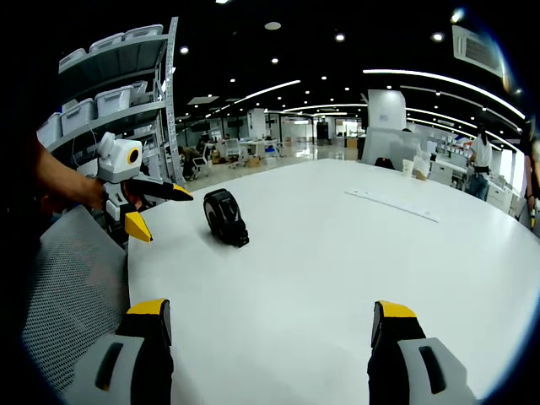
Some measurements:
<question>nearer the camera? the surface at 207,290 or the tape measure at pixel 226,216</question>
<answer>the surface at 207,290</answer>
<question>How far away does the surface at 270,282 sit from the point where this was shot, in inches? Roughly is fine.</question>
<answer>9 in</answer>
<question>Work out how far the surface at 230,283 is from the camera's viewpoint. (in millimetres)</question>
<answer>219 mm</answer>
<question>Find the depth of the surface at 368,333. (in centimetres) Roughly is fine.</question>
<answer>13 cm</answer>
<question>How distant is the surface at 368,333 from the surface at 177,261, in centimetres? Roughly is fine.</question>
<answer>29 cm</answer>
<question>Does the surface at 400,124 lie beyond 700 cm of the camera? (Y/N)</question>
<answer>N</answer>
